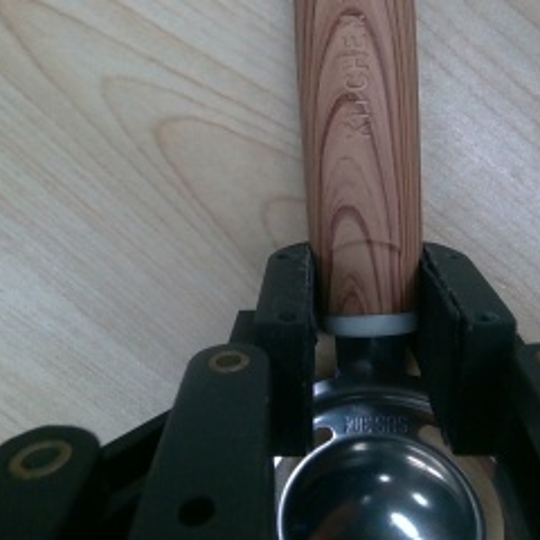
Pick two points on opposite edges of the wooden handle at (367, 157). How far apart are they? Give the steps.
True span ~ 2.1 cm
Opposite edges: (305, 160), (420, 155)
Span in pixels = sqrt((420 - 305)**2 + (160 - 155)**2) = 115 px
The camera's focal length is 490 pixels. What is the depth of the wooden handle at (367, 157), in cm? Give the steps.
Depth = focal length * true span / span in pixels = 490 * 2.1 / 115 = 8.9 cm
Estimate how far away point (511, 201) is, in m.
0.107
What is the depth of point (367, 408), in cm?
8.7
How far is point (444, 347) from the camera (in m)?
0.079
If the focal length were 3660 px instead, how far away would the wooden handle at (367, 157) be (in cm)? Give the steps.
Depth = focal length * true span / span in pixels = 3660 * 2.1 / 115 = 66.8 cm
